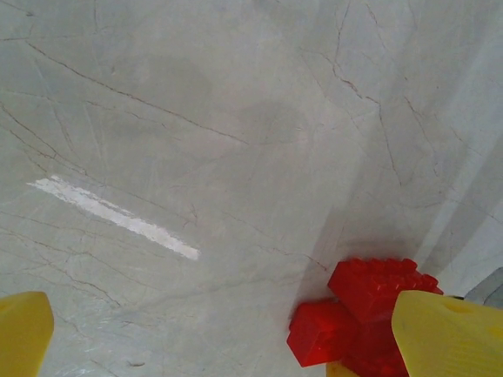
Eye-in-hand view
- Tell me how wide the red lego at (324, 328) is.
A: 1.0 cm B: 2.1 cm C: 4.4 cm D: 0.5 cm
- C: 4.4 cm
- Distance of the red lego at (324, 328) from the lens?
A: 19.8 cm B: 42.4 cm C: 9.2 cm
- A: 19.8 cm
